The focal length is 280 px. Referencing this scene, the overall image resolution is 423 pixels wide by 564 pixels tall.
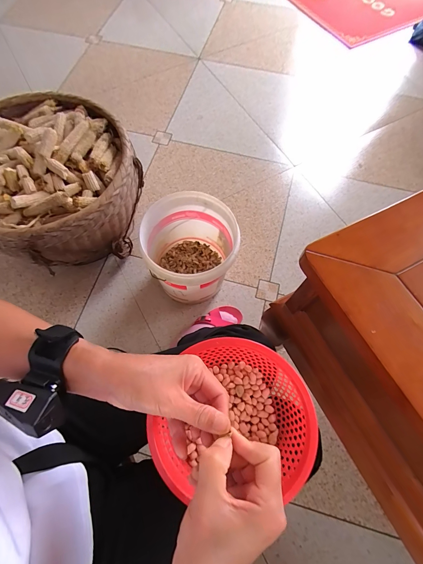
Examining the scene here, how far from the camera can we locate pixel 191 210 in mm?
832

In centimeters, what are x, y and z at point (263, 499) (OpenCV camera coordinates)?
(3.8, 16.1, 19.7)

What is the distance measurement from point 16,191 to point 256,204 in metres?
0.79

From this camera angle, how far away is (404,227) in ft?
1.27

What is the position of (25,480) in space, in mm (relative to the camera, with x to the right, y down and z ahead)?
(-189, 201, 261)

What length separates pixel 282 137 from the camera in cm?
126.8

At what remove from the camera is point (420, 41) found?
5.226ft

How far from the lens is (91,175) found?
76.4cm

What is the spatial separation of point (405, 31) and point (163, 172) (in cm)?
159.9

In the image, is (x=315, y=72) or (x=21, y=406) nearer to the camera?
(x=21, y=406)

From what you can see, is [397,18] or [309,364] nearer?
[309,364]

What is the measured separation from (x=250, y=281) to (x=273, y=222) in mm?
257

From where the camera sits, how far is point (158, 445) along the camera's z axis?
29.6 cm

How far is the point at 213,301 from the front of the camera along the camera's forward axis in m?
0.91

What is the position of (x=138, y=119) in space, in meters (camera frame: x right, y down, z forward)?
(-0.316, -0.695, 1.218)

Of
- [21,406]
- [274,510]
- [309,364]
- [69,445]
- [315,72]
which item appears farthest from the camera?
[315,72]

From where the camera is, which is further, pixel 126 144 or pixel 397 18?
pixel 397 18

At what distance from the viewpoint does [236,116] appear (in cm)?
130.6

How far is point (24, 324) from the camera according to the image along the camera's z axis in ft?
0.84

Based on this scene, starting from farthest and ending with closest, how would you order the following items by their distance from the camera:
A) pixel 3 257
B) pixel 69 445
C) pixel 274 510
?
1. pixel 3 257
2. pixel 69 445
3. pixel 274 510

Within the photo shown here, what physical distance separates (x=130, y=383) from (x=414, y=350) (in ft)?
1.01

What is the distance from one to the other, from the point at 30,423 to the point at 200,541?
0.15 m

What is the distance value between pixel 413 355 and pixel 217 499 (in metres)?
0.26
